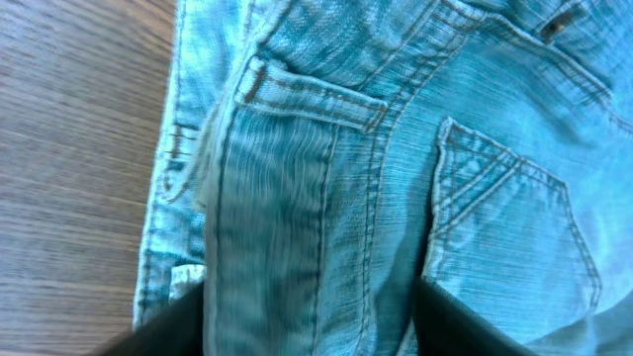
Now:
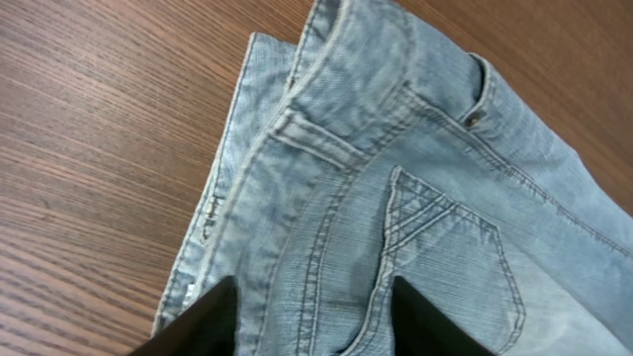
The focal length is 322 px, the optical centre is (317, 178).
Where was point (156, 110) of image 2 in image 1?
out of view
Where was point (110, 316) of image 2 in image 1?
out of view
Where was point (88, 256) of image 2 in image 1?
out of view
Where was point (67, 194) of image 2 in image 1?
out of view
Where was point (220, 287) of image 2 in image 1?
on the gripper
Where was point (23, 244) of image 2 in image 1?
out of view
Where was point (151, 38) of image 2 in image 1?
out of view
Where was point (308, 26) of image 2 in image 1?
out of view
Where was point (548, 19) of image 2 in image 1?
out of view
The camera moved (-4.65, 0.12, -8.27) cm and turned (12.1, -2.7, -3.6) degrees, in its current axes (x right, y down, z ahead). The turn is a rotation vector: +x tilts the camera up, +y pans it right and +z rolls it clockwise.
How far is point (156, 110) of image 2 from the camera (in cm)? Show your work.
In image 1: out of view, so can't triangulate
Depth ≈ 17.7 cm
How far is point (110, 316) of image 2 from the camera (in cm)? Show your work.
In image 1: out of view, so can't triangulate
Depth ≈ 17.2 cm
